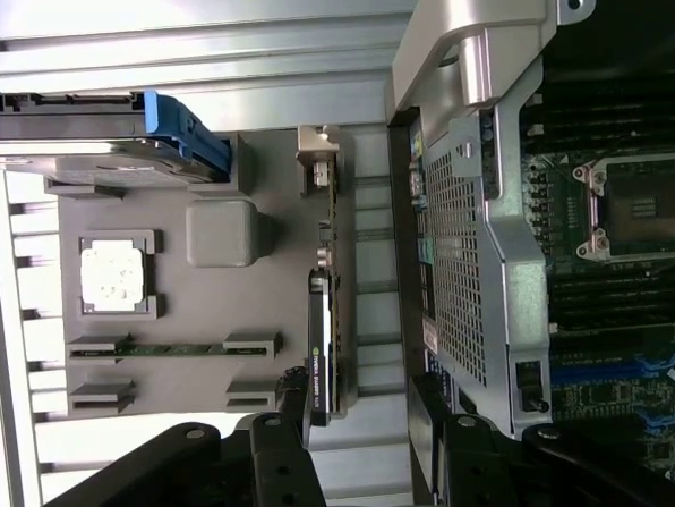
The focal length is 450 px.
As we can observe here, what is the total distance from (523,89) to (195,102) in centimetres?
24.0

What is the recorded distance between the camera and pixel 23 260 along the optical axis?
0.34 m

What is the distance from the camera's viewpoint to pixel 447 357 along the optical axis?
266 mm

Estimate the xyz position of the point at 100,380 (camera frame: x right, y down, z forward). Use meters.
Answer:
(-0.179, 0.096, 0.332)

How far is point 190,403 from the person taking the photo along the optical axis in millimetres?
336

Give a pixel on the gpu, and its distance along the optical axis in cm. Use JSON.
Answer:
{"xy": [323, 317], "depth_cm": 25.8}

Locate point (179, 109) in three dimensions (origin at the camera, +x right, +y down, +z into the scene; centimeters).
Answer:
(-6.5, -5.9, 18.1)

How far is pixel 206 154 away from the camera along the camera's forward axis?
0.24 m

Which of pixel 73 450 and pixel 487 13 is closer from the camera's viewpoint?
pixel 487 13

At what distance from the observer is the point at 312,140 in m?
0.21

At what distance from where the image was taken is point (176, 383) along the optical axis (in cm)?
33.5

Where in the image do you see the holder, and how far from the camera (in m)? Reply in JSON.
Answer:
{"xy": [201, 305], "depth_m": 0.333}

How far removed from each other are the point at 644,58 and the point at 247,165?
0.27 metres

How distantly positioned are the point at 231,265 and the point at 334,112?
18.2 centimetres

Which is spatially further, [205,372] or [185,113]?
[205,372]

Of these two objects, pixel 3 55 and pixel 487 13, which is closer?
pixel 487 13

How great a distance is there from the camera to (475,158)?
18.2 centimetres

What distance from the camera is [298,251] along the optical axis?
1.092 feet

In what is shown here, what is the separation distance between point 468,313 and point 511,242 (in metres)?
0.05
